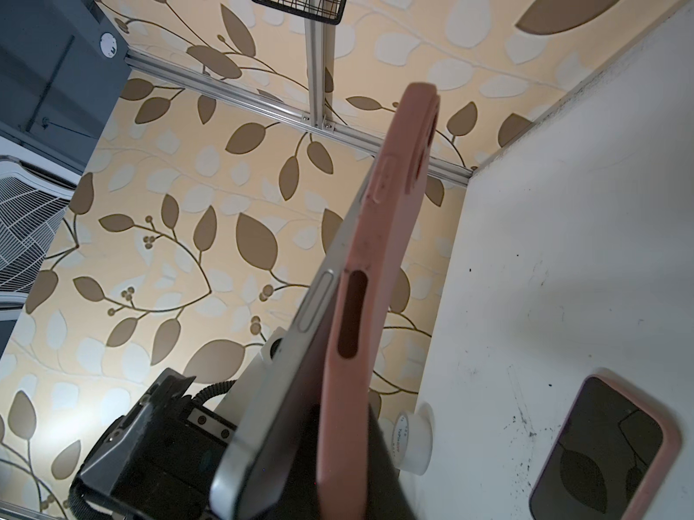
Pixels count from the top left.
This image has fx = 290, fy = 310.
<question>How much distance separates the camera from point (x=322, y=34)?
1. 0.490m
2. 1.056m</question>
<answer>1</answer>
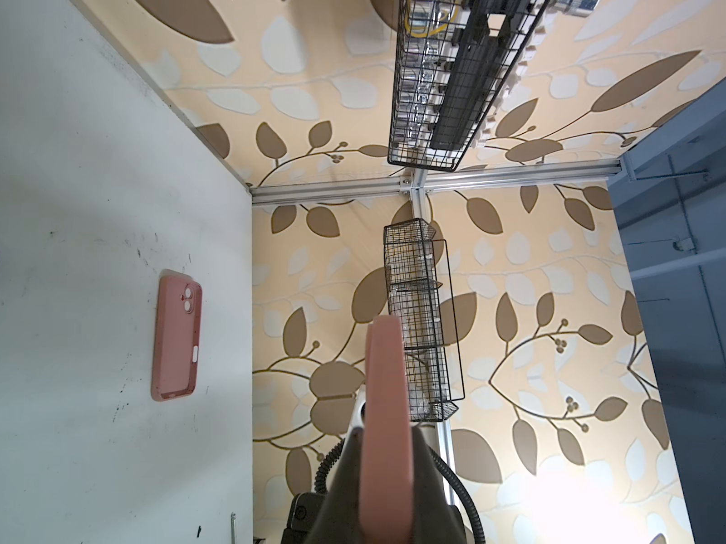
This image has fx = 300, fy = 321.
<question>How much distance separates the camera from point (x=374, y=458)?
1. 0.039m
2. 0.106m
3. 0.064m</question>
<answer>3</answer>
